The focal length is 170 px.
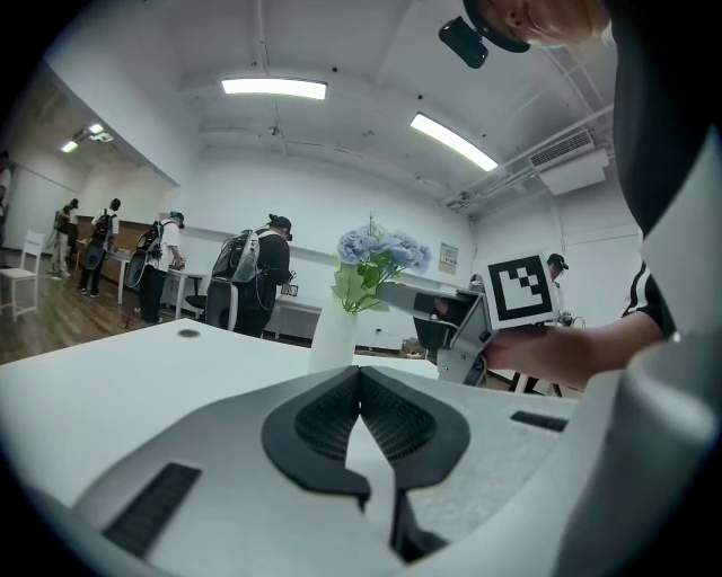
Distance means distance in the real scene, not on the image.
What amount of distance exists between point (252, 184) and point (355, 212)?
1809 mm

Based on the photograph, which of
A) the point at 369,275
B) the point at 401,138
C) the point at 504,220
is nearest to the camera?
the point at 369,275

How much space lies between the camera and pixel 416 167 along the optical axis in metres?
2.48

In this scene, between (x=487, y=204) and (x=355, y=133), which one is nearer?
(x=355, y=133)

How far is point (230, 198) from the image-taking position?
7.295ft

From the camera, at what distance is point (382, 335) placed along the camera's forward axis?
9.295 ft

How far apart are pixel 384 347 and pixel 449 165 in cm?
326.4

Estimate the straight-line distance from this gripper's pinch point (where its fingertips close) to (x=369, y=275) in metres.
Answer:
0.12

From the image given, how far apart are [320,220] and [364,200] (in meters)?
0.82

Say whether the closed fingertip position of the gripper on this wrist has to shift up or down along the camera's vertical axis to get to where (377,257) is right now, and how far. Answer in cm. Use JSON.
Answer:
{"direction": "up", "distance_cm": 8.9}

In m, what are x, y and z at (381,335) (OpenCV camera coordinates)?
(0.388, 0.838, 2.831)

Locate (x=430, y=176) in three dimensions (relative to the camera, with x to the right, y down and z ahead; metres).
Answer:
(1.258, -1.949, 2.582)

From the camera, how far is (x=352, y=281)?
0.727 feet

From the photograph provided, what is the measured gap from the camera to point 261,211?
2.36 metres

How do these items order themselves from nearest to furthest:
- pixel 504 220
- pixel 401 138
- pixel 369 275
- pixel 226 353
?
pixel 369 275, pixel 226 353, pixel 401 138, pixel 504 220

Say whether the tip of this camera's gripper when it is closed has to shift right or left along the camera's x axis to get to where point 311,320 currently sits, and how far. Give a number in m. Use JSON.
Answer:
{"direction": "left", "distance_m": 0.760}

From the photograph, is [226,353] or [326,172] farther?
[326,172]

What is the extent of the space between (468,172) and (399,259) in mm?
3264

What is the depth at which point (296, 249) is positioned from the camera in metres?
2.57

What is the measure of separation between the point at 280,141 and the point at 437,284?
358.8cm

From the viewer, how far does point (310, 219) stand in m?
2.54

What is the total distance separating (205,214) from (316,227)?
1.92 meters

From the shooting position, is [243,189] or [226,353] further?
[243,189]

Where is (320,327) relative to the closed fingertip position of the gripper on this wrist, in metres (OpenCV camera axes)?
(-0.066, 0.009, 0.143)

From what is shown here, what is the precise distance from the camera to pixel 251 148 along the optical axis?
222.8 centimetres

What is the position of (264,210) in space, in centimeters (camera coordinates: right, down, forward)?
(-149.8, -121.2, 237.5)

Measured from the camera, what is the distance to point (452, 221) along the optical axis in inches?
120.38
